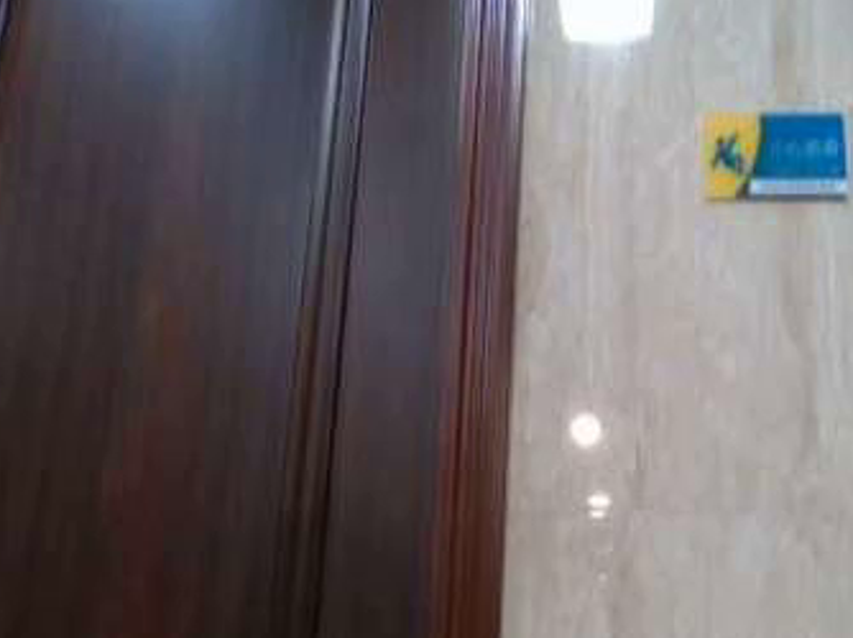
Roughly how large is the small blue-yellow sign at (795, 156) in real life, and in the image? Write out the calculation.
Real span ≈ 12.7 cm
Opposite edges: (703, 156), (846, 156)
Span in pixels = 846 − 703 = 143 px
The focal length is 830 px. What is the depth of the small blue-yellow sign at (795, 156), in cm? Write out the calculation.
Distance = focal length × real span ÷ span in pixels = 830 × 12.7 ÷ 143 = 73.7 cm
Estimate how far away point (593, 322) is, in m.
0.73
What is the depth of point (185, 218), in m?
0.91
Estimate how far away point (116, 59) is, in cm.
96.8
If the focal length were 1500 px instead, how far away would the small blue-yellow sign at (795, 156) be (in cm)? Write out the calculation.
Distance = focal length × real span ÷ span in pixels = 1500 × 12.7 ÷ 143 = 133.2 cm
